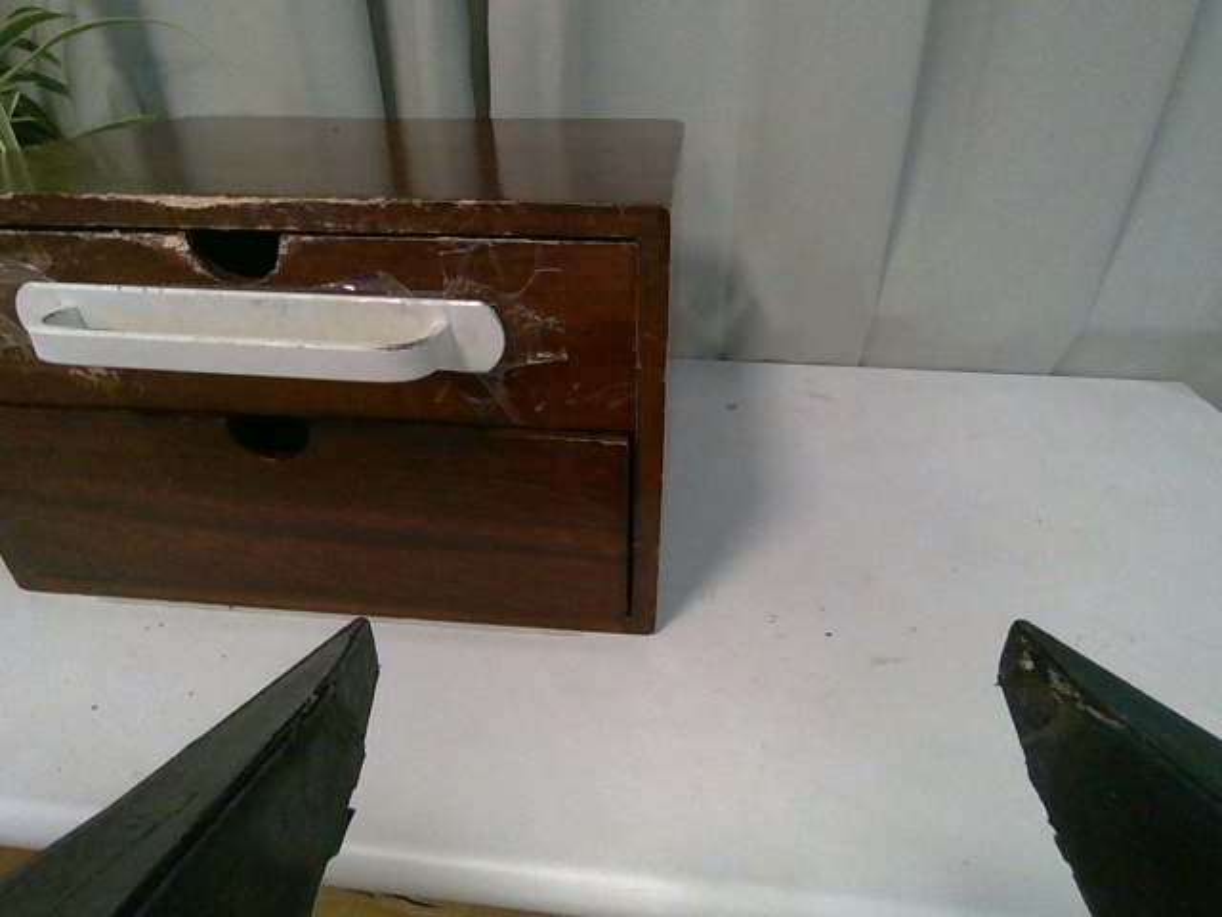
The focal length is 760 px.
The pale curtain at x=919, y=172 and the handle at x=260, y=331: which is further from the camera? the pale curtain
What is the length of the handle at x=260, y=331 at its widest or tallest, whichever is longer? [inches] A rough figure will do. 8 in
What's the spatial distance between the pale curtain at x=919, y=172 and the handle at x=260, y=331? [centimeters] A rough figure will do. 47 cm
